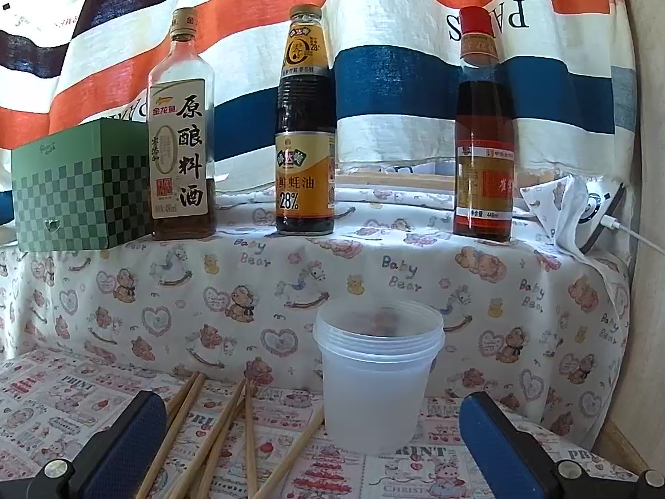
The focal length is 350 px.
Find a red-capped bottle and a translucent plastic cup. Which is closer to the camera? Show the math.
Red-capped bottle: pixel (484, 129), depth ~ 28.8 cm
Translucent plastic cup: pixel (378, 349), depth ~ 21.8 cm
Depths: 21.8 < 28.8
Closer to the camera: translucent plastic cup
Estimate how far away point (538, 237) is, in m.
0.346
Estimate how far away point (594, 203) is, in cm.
27.6
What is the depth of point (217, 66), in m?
0.321
